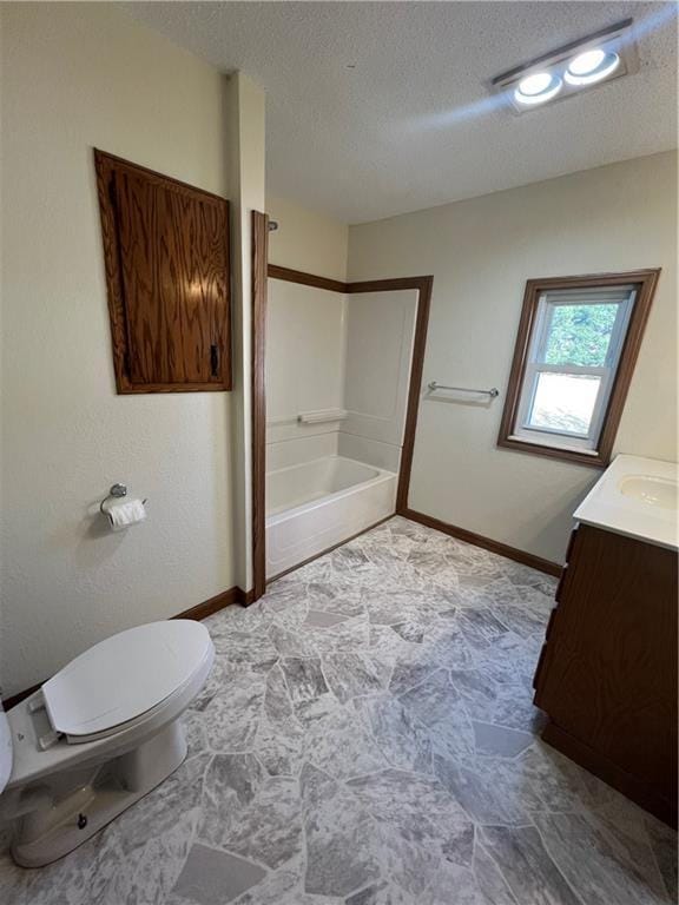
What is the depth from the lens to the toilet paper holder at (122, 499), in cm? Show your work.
Opposite edges: (99, 503), (145, 503)
Actual span across the line of sight ~ 18.1 cm
Span in the image = 145 - 99 = 46 px
Focal length ~ 360 px
Depth = focal length * actual span / span in the image = 360 * 18.1 / 46 = 141.7 cm
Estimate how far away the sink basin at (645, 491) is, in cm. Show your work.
Opposite edges: (621, 486), (677, 496)
Actual span across the line of sight ~ 26.2 cm
Span in the image = sqrt((677 - 621)**2 + (496 - 486)**2) = 57 px
Depth = focal length * actual span / span in the image = 360 * 26.2 / 57 = 165.5 cm
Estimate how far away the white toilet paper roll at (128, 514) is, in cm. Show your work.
Opposite edges: (108, 518), (145, 507)
Actual span across the line of sight ~ 15.0 cm
Span in the image = sqrt((145 - 108)**2 + (518 - 507)**2) = 39 px
Depth = focal length * actual span / span in the image = 360 * 15.0 / 39 = 138.5 cm
